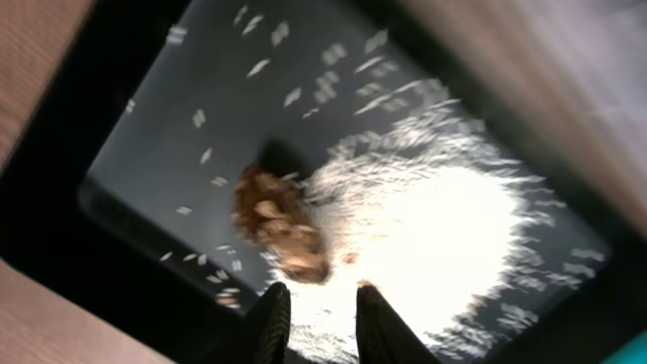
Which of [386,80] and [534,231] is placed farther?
[534,231]

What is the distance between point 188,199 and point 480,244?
0.510 ft

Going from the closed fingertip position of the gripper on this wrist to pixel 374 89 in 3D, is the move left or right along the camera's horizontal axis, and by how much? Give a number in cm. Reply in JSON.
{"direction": "right", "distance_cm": 2.4}

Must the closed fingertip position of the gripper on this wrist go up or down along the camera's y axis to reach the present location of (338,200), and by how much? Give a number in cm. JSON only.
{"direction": "up", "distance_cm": 2.5}

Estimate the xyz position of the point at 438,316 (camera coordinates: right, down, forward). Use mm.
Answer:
(66, 77, 189)

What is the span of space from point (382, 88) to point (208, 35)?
3.22 inches

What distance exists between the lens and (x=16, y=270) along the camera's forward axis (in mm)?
185

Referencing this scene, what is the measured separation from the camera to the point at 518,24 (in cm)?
14.3

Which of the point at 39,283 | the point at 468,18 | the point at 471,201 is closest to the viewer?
the point at 468,18

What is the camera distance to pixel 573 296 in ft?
0.601

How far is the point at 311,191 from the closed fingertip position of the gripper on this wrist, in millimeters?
77

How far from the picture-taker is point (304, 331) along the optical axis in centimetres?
19.3

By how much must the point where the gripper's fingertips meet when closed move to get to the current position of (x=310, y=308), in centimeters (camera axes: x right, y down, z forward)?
(-0.7, 3.8, 9.3)

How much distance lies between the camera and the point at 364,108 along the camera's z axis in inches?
6.08

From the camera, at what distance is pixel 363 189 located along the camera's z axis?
0.543 ft

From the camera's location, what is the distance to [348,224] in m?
0.171

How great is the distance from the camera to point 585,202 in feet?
0.547

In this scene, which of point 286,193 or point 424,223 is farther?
point 424,223

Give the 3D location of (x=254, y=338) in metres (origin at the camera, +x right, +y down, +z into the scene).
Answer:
(-0.013, 0.029, 0.062)

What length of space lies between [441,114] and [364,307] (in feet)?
0.353

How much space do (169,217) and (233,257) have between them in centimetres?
3.9

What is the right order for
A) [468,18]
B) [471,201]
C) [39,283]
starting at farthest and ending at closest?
[39,283]
[471,201]
[468,18]

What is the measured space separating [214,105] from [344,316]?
134 millimetres

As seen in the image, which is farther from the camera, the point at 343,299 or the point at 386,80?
the point at 343,299

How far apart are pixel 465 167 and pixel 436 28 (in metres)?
0.066

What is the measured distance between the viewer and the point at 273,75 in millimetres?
151

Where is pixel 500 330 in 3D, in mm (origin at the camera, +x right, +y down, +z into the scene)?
(104, 87, 193)
